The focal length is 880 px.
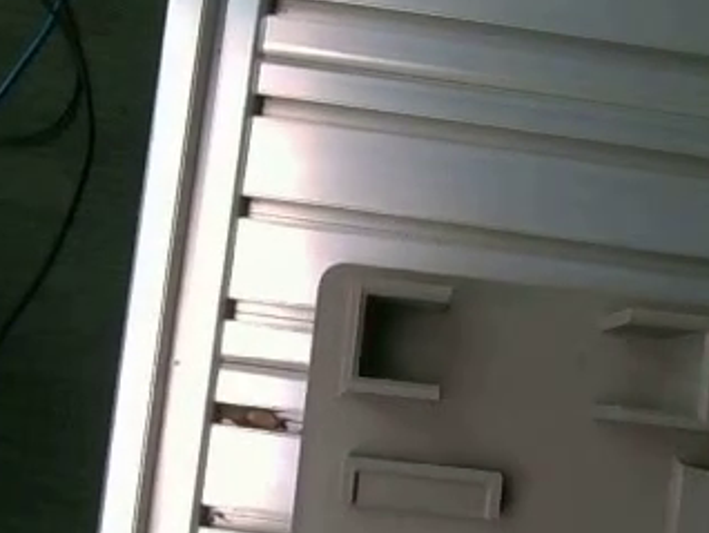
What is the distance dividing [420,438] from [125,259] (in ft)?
3.102

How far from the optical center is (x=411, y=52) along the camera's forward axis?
355mm

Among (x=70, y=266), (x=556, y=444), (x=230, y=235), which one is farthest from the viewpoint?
(x=70, y=266)

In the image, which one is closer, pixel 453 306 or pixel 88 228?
pixel 453 306

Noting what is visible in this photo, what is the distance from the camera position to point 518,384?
1.075ft

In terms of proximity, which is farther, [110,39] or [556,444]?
[110,39]

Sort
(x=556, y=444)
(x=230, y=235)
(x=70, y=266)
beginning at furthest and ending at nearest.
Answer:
(x=70, y=266), (x=230, y=235), (x=556, y=444)

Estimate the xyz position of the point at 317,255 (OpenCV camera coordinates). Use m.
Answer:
(-0.014, -0.004, 0.346)

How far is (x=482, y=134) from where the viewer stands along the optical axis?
350 millimetres

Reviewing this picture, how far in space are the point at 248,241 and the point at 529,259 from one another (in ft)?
0.358

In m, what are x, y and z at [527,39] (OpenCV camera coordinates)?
(0.068, -0.089, 0.354)

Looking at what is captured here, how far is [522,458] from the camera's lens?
32.4cm

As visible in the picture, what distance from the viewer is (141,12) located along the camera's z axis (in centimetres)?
125.3

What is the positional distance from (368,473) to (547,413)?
7.1 centimetres

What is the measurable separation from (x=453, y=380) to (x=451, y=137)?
0.313 feet

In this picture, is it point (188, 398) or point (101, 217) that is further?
point (101, 217)

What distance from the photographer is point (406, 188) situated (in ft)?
1.143

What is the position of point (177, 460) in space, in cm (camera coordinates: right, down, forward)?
(-6.8, 7.5, 33.8)

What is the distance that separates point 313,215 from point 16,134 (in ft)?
3.284

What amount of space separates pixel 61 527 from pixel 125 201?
443mm

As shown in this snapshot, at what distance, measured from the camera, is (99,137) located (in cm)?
123.3

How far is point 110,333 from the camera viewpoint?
119.7cm

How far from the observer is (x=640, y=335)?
0.319 meters
